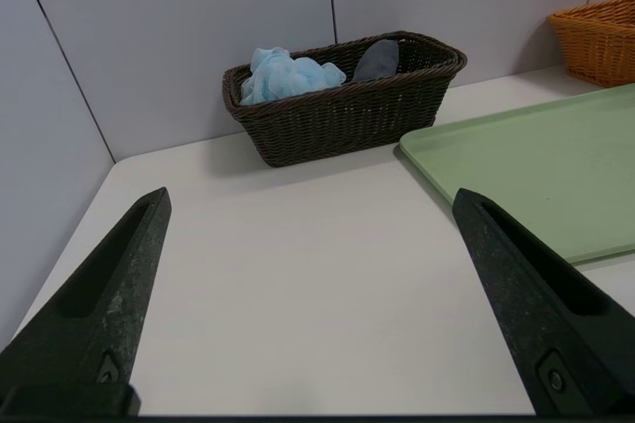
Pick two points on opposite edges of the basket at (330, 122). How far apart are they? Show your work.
Physical size: about 25.8 cm
Edges: (237, 121), (455, 74)
Size in the image = sqrt((455 - 237)^2 + (121 - 74)^2) = 223 px
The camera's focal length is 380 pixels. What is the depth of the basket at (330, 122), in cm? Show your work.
Distance = focal length * physical size / size in the image = 380 * 25.8 / 223 = 44.0 cm
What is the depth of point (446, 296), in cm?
28.8
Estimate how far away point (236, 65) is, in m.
0.592
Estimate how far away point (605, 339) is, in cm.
6.7
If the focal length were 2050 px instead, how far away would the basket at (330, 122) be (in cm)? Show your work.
Distance = focal length * physical size / size in the image = 2050 * 25.8 / 223 = 237.2 cm
